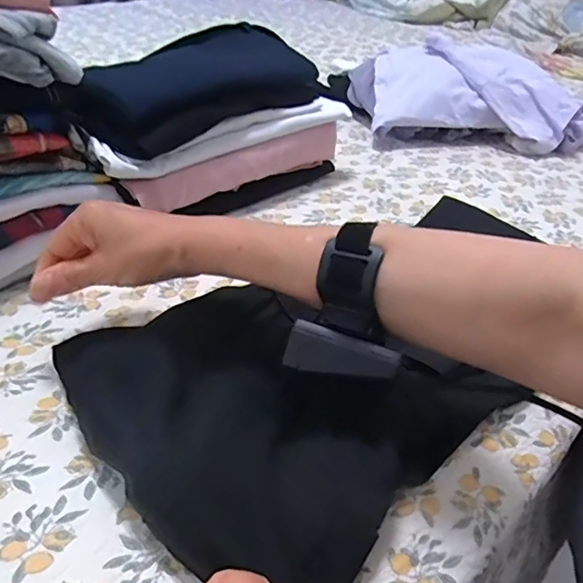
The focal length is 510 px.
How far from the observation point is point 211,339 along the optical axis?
0.38 metres

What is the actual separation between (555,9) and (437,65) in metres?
0.72

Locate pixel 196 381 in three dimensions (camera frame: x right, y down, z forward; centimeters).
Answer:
(-6.2, 6.0, 34.0)

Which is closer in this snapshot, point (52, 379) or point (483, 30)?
point (52, 379)

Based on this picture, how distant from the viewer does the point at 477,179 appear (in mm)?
707

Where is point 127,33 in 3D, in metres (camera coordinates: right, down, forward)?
(-0.399, -0.630, 1.271)

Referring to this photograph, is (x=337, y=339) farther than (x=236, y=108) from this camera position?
No

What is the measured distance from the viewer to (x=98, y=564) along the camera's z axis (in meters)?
0.28

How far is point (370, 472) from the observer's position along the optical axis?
0.979 ft

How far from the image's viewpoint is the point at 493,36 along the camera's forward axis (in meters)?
1.34

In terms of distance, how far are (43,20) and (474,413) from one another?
45.3 cm

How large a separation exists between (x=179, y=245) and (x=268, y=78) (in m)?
0.35

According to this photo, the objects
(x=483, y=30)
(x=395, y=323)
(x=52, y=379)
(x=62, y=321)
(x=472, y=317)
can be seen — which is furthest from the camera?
(x=483, y=30)

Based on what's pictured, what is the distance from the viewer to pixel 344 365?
29.9 cm

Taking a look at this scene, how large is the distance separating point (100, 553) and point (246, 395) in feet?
0.38

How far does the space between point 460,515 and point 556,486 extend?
190 millimetres

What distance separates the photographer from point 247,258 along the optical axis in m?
0.32

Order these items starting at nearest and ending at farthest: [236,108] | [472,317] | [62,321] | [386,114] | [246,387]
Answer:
[472,317], [246,387], [62,321], [236,108], [386,114]

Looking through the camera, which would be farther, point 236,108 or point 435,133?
point 435,133

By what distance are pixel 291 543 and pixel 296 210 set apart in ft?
1.41

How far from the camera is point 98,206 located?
13.98 inches

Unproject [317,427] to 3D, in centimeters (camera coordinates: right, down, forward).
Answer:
(1.6, 8.2, 30.8)

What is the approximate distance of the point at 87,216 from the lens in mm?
353
